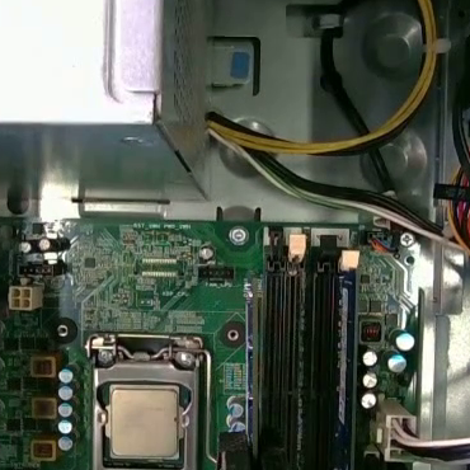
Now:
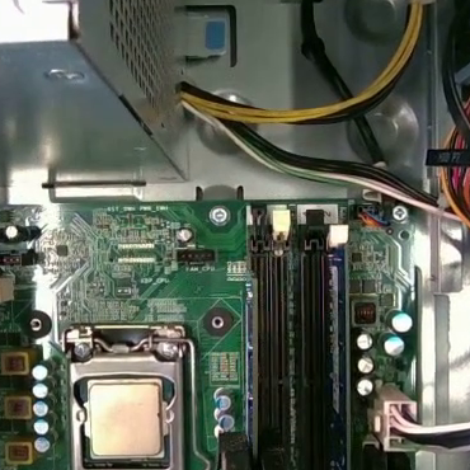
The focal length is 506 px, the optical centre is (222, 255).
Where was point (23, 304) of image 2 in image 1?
[51, 311]
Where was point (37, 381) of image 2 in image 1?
[63, 384]
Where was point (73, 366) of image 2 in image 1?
[96, 371]
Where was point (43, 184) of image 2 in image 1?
[73, 199]
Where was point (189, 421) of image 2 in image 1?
[204, 426]
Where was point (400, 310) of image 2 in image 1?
[404, 330]
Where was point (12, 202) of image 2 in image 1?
[43, 215]
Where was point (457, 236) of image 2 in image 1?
[459, 262]
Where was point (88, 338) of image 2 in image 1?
[111, 345]
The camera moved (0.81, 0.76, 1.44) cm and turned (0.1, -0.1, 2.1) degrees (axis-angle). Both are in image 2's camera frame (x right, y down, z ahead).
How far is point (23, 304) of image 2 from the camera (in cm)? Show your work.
Match in image 1: (51, 311)
Lens distortion: small
With the camera's turn undone = (51, 311) rotated by (-0.1, 0.1, -2.1) degrees = (54, 318)
Parallax in x = 54 − 23 = 31 px
Pixels from centre = 54 − 222 = -168 px
Depth = (focal length × move right − pixels from centre × move ahead) / parallax = (506 × 0.81 − (-168) × 1.44) / 31 = (409.86 − (-241.92)) / 31 = 651.78 / 31 = 21.0 cm
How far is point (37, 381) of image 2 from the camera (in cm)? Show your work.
Match in image 1: (63, 384)
Lens distortion: small
With the camera's turn undone = (63, 384) rotated by (-0.1, 0.1, -2.1) degrees = (69, 391)
Parallax in x = 69 − 37 = 32 px
Pixels from centre = 69 − 222 = -153 px
Depth = (focal length × move right − pixels from centre × move ahead) / parallax = (506 × 0.81 − (-153) × 1.44) / 32 = (409.86 − (-220.32)) / 32 = 630.18 / 32 = 19.7 cm
